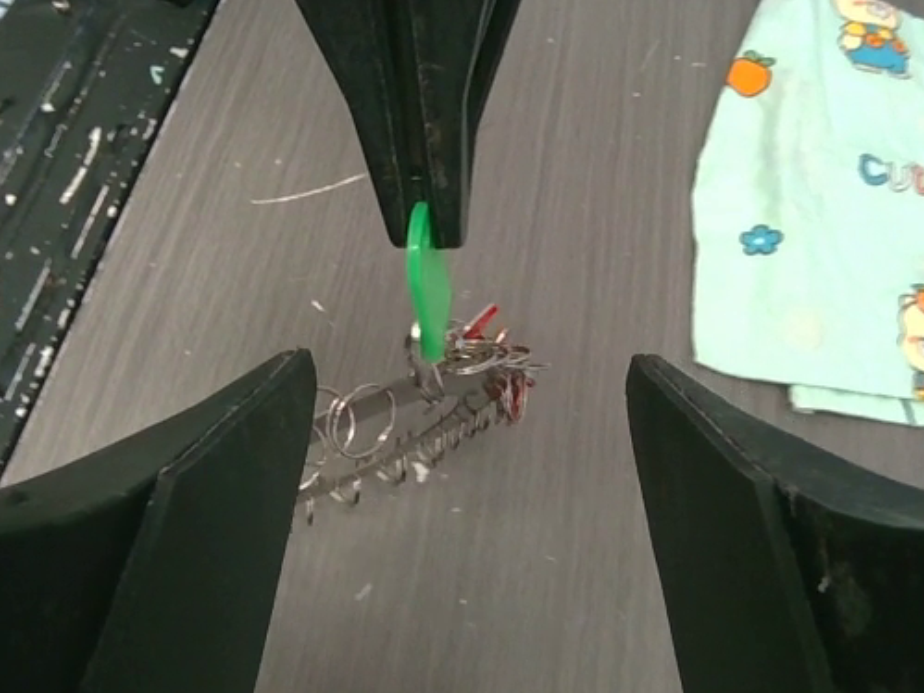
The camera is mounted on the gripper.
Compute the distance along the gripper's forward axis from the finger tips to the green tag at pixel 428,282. about 2.2 cm
